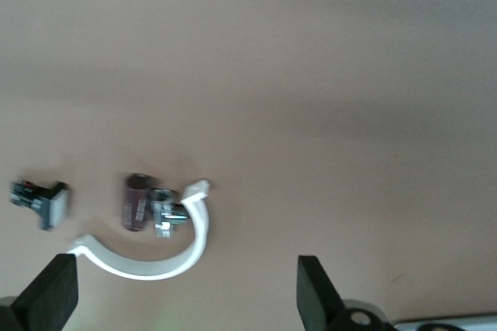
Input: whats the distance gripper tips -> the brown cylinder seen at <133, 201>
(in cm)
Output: About 25.1 cm
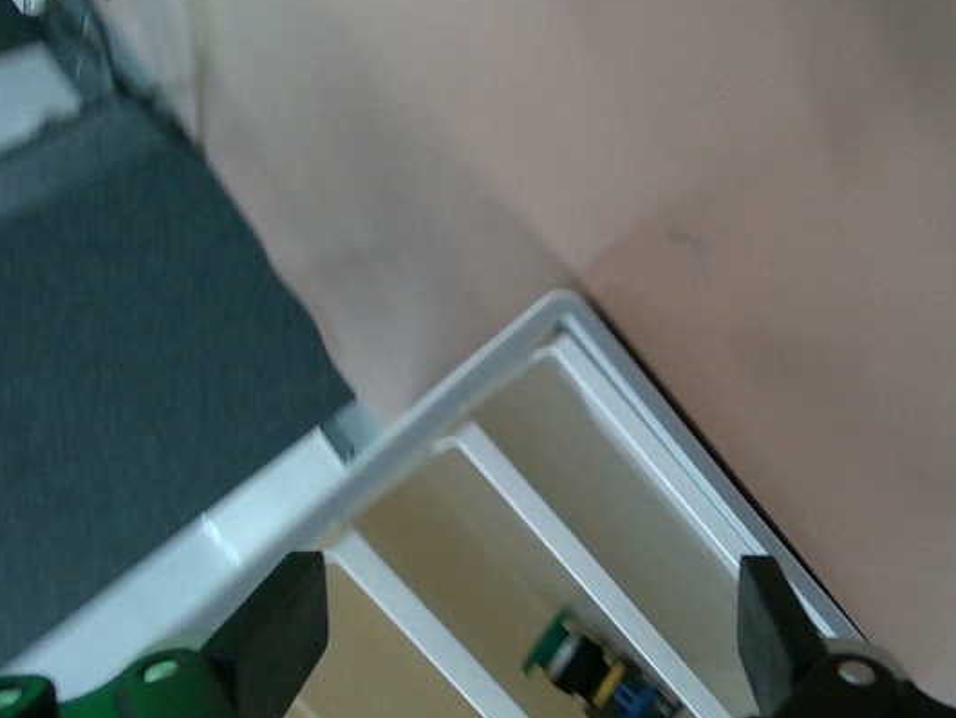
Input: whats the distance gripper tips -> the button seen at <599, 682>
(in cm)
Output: About 22.0 cm
